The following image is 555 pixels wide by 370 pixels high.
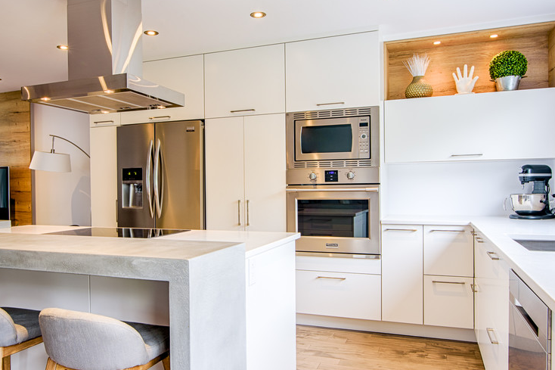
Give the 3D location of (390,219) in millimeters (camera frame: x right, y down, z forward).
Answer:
(854, 261, 3500)

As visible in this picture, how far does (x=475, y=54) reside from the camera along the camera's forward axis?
378 centimetres

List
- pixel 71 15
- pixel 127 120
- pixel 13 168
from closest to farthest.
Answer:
pixel 71 15, pixel 127 120, pixel 13 168

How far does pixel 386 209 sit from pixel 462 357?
50.2 inches

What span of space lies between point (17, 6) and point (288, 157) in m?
2.16

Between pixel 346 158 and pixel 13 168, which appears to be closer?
pixel 346 158

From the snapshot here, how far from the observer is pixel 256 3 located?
2.96m

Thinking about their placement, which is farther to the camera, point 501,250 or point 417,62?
point 417,62

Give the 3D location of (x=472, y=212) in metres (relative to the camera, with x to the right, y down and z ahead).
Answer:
(1.56, 0.23, 3.75)

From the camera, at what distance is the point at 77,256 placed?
1.53 m

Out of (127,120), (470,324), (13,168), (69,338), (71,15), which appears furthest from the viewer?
(13,168)

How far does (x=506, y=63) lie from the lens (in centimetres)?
341

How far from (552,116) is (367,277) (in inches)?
67.4

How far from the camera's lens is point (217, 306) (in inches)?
62.2

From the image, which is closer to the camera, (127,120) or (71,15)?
(71,15)

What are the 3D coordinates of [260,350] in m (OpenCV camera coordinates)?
(-0.08, 0.74, 1.99)

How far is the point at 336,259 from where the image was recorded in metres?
3.54

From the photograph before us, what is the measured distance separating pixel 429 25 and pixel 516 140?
41.3 inches

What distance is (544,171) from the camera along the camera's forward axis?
328 centimetres

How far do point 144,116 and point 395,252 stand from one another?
2476mm

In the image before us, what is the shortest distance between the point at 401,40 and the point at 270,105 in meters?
1.14

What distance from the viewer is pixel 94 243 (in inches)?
71.1

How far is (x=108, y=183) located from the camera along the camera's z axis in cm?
418
